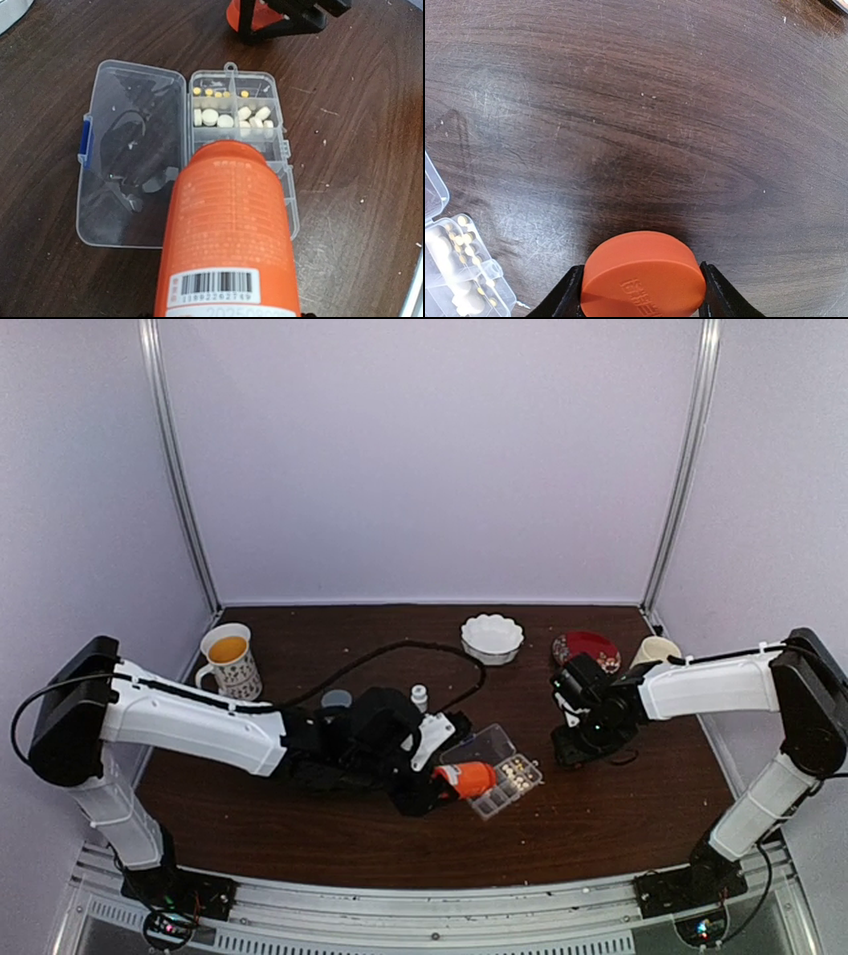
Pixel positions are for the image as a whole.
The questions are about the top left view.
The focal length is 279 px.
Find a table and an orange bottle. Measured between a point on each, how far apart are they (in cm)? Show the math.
Table: pixel (365, 103), depth ≈ 23.0 cm
Orange bottle: pixel (228, 243), depth ≈ 8.2 cm
Gap in the image plane ≈ 16.2 cm
Depth gap = 23.0 − 8.2 = 14.8 cm
Distance = √(gap in the image plane² + depth gap²) = √(16.2² + 14.8²) = 21.9 cm
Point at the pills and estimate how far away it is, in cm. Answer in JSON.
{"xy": [210, 117], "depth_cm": 19.4}
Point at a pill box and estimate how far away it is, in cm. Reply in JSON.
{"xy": [284, 142], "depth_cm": 18.7}
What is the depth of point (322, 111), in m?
0.220
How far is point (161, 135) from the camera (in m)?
0.195
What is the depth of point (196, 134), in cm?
18.7
